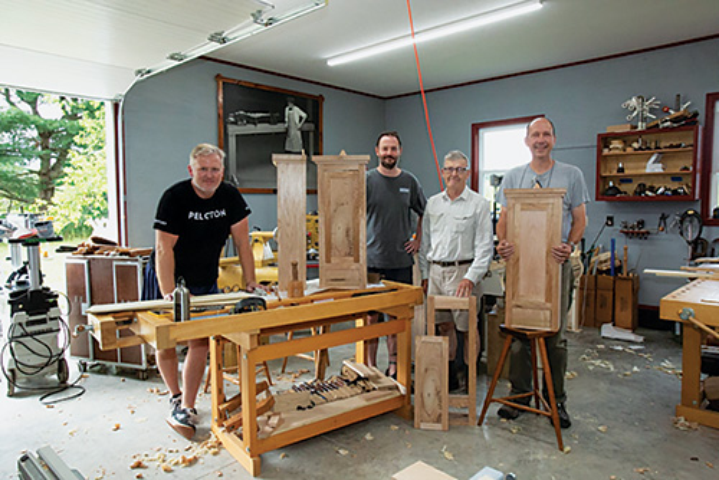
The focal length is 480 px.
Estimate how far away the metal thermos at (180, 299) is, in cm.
208.4
